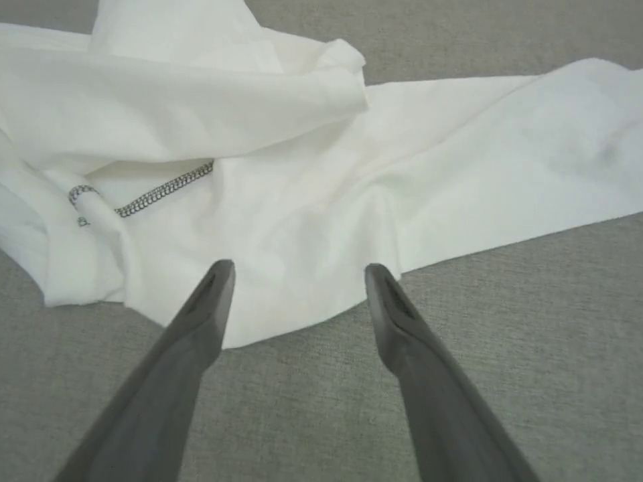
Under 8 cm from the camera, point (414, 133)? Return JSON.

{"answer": false}

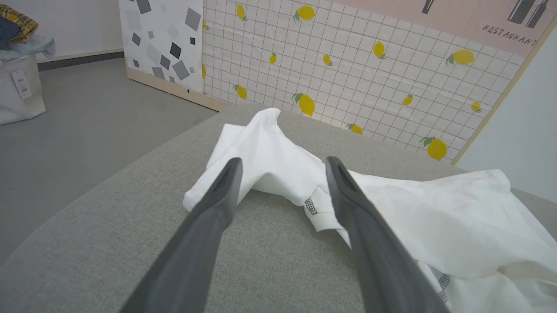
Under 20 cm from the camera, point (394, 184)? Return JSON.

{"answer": false}

